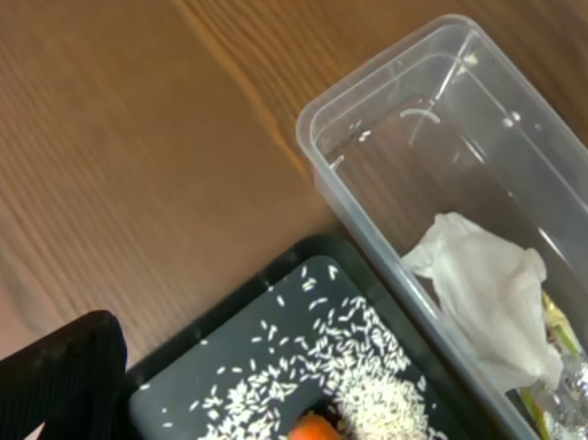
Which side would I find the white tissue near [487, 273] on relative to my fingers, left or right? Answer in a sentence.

Measured against the claw, the white tissue near [487, 273] lies right.

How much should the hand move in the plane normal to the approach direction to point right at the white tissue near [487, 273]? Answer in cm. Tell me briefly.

You'd move 7.6 centimetres right and 15.2 centimetres down.

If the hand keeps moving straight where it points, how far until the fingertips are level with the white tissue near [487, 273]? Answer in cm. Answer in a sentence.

Ignoring sideways offset, the white tissue near [487, 273] is ahead of the fingertips along the approach axis by 20.3 centimetres.

